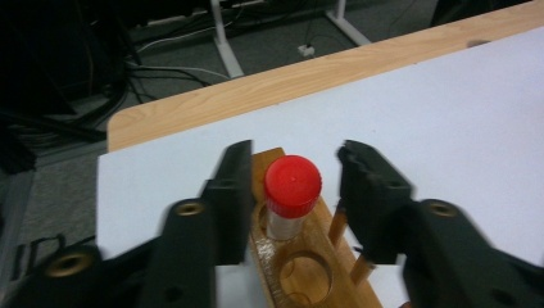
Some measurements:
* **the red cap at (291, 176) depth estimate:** 8.8 cm.
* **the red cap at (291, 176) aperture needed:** 1.8 cm.
